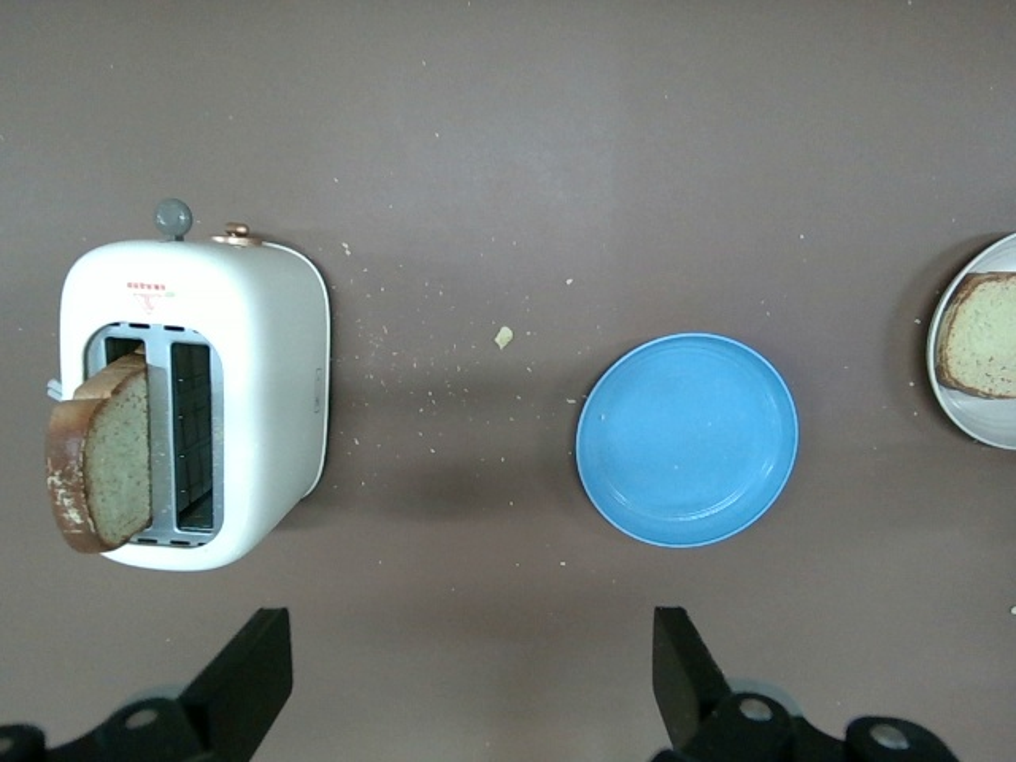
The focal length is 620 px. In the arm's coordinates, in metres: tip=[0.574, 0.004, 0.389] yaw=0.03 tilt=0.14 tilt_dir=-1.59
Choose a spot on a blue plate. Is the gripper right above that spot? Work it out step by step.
Blue plate: at (686, 448)
Spot straight below the gripper: (505, 356)
Offset right in the image ≈ 0.165 m
Offset up in the image ≈ -0.088 m
Image right, in the arm's axes = (cos(yaw), sin(yaw)) = (cos(0.03), sin(0.03)) = (1.000, 0.030)
Image up, in the arm's axes = (-sin(yaw), cos(yaw)) = (-0.030, 1.000)
Move = offset right · image right + offset up · image up = 0.165 · (1.000, 0.030) + (-0.088) · (-0.030, 1.000) = (0.168, -0.083) m
New position = tip + move = (0.574, 0.004) + (0.168, -0.083) = (0.742, -0.079) m
Length of the move = √(0.168² + (-0.083)²) = 0.187 m
Lined up (within 0.02 m)? 0.187 ≥ 0.02, so no
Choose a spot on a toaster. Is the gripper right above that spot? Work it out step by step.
Toaster: at (227, 313)
Spot straight below the gripper: (505, 356)
Offset right in the image ≈ -0.169 m
Offset up in the image ≈ 0.059 m
Image right, in the arm's axes = (cos(yaw), sin(yaw)) = (cos(0.03), sin(0.03)) = (1.000, 0.030)
Image up, in the arm's axes = (-sin(yaw), cos(yaw)) = (-0.030, 1.000)
Move = offset right · image right + offset up · image up = -0.169 · (1.000, 0.030) + 0.059 · (-0.030, 1.000) = (-0.171, 0.054) m
New position = tip + move = (0.574, 0.004) + (-0.171, 0.054) = (0.403, 0.058) m
Length of the move = √((-0.171)² + 0.054²) = 0.179 m
Lined up (within 0.02 m)? 0.179 ≥ 0.02, so no
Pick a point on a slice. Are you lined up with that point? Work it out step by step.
Slice: at (97, 440)
Spot straight below the gripper: (505, 356)
Offset right in the image ≈ -0.228 m
Offset up in the image ≈ -0.006 m
Image right, in the arm's axes = (cos(yaw), sin(yaw)) = (cos(0.03), sin(0.03)) = (1.000, 0.030)
Image up, in the arm's axes = (-sin(yaw), cos(yaw)) = (-0.030, 1.000)
Move = offset right · image right + offset up · image up = -0.228 · (1.000, 0.030) + (-0.006) · (-0.030, 1.000) = (-0.228, -0.013) m
New position = tip + move = (0.574, 0.004) + (-0.228, -0.013) = (0.346, -0.009) m
Length of the move = √((-0.228)² + (-0.013)²) = 0.228 m
Lined up (within 0.02 m)? 0.228 ≥ 0.02, so no
